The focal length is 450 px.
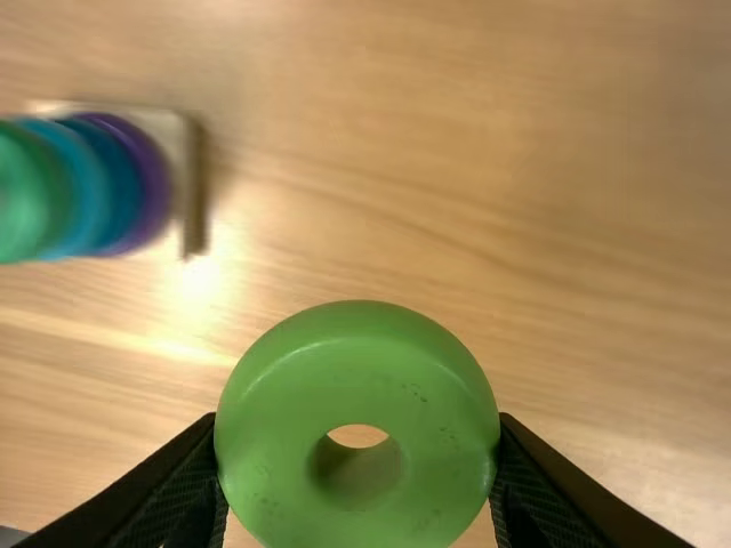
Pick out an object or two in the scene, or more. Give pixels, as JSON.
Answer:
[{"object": "ring", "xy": [358, 383]}]

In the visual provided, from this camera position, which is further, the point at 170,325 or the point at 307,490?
the point at 170,325

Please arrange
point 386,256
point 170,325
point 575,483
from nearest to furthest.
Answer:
point 575,483 < point 386,256 < point 170,325

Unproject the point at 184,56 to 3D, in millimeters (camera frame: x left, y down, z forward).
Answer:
(97, -122, 245)

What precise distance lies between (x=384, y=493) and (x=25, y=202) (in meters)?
0.172

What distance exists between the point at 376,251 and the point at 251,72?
0.122 metres

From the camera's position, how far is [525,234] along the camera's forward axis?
10.01 inches

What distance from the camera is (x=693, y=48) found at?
0.223 m

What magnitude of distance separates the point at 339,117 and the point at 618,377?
0.230 metres

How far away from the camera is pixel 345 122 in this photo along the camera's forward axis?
24.7cm

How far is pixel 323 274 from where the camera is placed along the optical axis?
270 mm

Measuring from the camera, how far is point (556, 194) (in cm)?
24.7

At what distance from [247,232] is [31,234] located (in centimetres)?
11.4

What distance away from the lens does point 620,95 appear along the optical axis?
231 mm

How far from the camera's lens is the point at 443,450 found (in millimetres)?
77

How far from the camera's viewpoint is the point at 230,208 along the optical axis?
265 millimetres

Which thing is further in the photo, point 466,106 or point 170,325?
point 170,325

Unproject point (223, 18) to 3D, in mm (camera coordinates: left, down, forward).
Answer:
(73, -140, 238)
